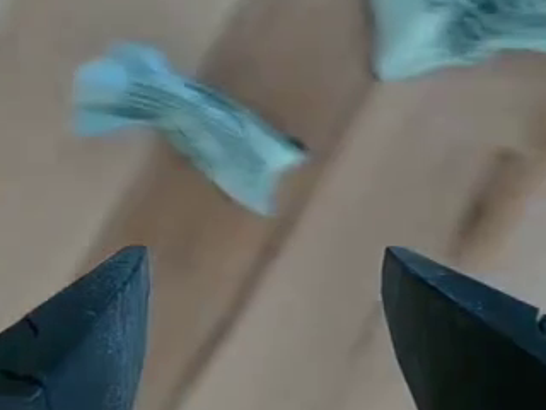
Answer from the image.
Input: Say the depth of the surface at (127, 152). In centimeters, please. A rough figure will do. Spell it out.
Output: fourteen centimetres
Input: Say the depth of the surface at (260, 279). In centimeters, please. A rough figure will do. Spell it out.
Output: fifteen centimetres
Input: Say the depth of the loose sachet at (185, 122). In centimeters, please. A rough figure will do. Spell it out.
Output: thirteen centimetres
